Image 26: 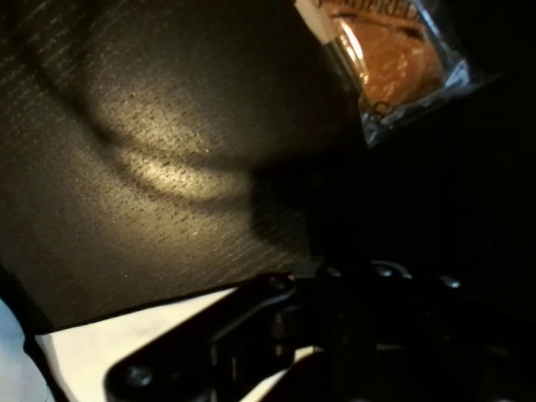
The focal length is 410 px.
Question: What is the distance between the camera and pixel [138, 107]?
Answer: approximately 6.1 inches

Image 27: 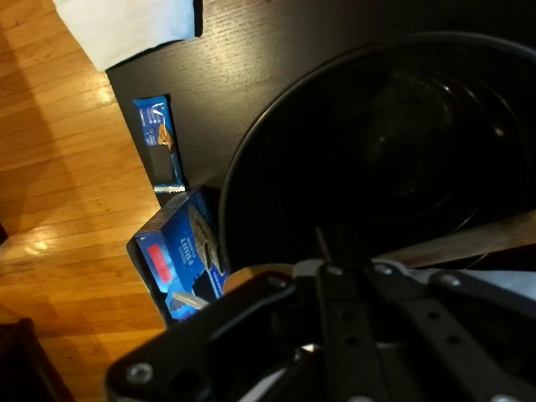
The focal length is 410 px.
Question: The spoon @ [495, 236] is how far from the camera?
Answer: approximately 10.3 inches

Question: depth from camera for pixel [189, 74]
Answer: approximately 21.8 inches

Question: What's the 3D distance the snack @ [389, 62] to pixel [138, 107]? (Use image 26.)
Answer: approximately 3.6 inches

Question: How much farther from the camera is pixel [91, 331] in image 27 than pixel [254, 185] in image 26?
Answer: 70.2 inches

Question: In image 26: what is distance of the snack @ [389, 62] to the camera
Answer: approximately 5.3 inches

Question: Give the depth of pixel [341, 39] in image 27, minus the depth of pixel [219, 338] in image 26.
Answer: 15.9 inches

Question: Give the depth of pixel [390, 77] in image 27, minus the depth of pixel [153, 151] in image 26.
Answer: 13.5 inches

